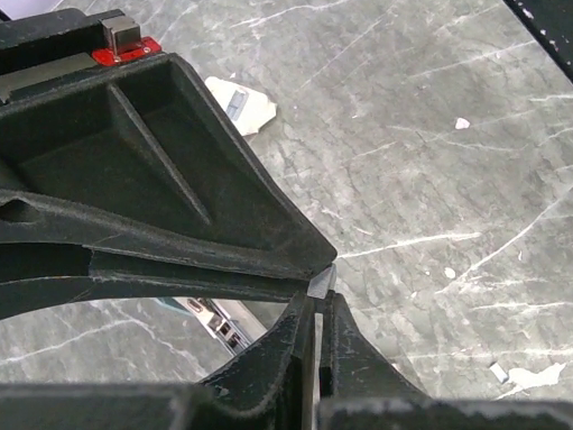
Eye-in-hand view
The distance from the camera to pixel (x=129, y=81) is 5.8in.
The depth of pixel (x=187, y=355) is 16.1in.
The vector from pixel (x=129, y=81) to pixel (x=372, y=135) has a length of 9.8in.
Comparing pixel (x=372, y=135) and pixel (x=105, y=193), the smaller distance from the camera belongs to pixel (x=105, y=193).
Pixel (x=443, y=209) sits 12.9in from the camera.
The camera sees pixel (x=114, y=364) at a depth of 17.6in.
